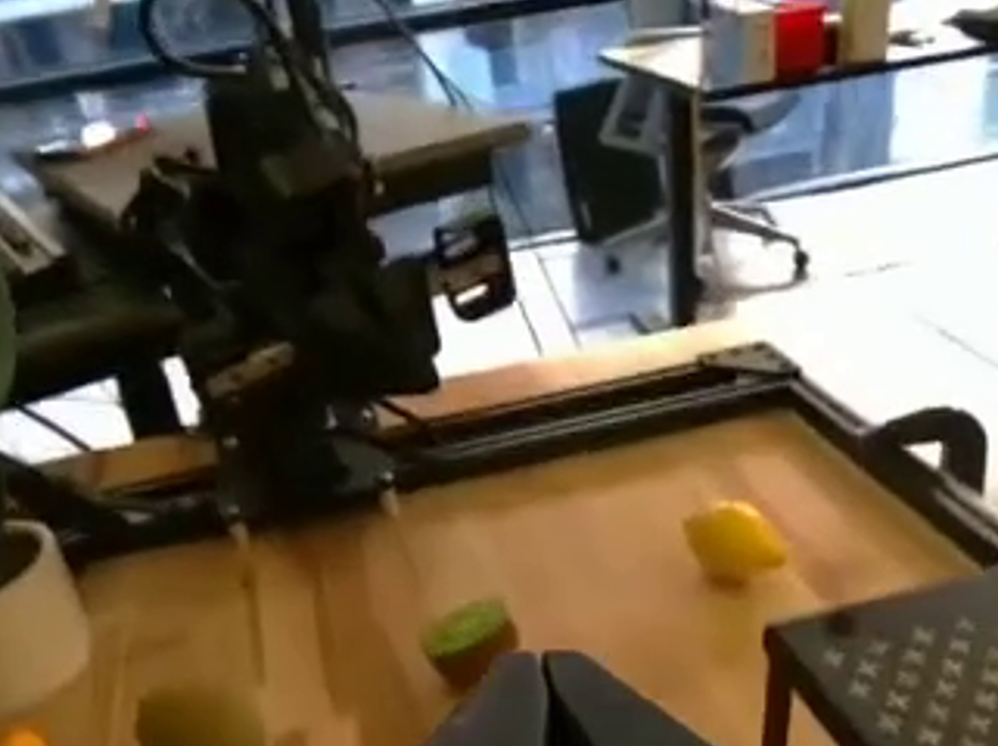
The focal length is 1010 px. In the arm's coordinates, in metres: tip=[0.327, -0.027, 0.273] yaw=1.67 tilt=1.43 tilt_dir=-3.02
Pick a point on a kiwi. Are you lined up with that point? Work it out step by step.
Kiwi: at (197, 728)
Going straight down, the gripper lands: below the picture
Offset right in the picture ≈ -0.175 m
Offset up in the picture ≈ 0.285 m
Picture right, in the arm's axes = (cos(yaw), sin(yaw)) = (cos(1.67), sin(1.67)) = (-0.099, 0.995)
Picture up, in the arm's axes = (-sin(yaw), cos(yaw)) = (-0.995, -0.099)
Move = offset right × picture right + offset up × picture up = -0.175 × (-0.099, 0.995) + 0.285 × (-0.995, -0.099) = (-0.266, -0.202) m
Goal = tip + move = (0.327, -0.027) + (-0.266, -0.202) = (0.061, -0.229) m
Length of the move = √((-0.266)² + (-0.202)²) = 0.334 m
Lined up (within 0.02 m)? 0.334 ≥ 0.02, so no
